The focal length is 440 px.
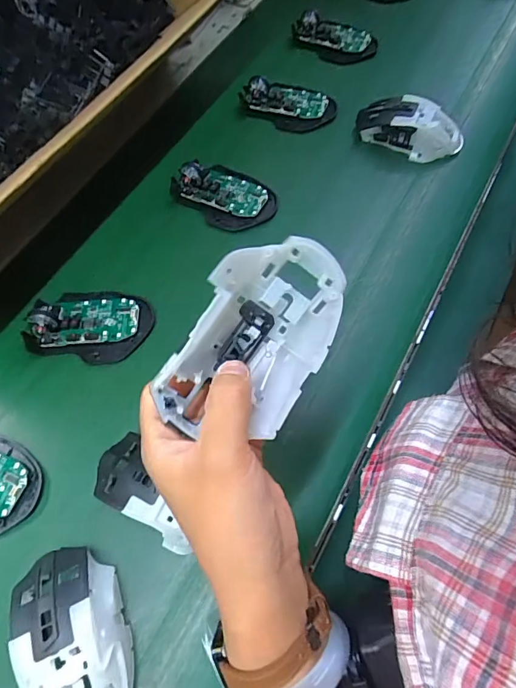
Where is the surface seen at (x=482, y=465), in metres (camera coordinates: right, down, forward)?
(0.107, 0.058, 0.208)

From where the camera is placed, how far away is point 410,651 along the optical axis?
0.192m

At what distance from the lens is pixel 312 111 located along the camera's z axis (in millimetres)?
525

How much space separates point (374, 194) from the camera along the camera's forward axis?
1.551 ft

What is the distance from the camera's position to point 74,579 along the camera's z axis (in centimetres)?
29.9

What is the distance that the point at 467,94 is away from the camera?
1.754ft

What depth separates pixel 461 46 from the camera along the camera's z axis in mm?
575

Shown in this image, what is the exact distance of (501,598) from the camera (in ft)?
0.513

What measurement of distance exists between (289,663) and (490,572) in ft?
0.312

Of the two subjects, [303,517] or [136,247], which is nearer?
[303,517]

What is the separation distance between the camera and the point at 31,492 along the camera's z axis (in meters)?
0.344

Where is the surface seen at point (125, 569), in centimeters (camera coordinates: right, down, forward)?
(-9.7, 16.4, 31.9)

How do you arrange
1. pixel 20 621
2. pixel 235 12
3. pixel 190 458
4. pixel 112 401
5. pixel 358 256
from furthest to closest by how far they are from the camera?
pixel 235 12
pixel 358 256
pixel 112 401
pixel 20 621
pixel 190 458

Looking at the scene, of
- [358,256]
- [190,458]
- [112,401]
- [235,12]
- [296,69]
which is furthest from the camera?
[235,12]

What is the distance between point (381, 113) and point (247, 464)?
44.6 cm

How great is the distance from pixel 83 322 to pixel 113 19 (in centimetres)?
34.8

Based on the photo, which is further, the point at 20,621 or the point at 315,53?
the point at 315,53

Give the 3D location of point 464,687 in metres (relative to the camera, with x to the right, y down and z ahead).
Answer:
(0.070, 0.115, 0.147)

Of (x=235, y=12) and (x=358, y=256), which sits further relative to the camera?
(x=235, y=12)

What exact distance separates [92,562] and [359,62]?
25.13 inches

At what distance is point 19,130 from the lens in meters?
0.389

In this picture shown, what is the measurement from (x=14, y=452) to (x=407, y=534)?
1.013 ft

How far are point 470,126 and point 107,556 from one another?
0.579 meters
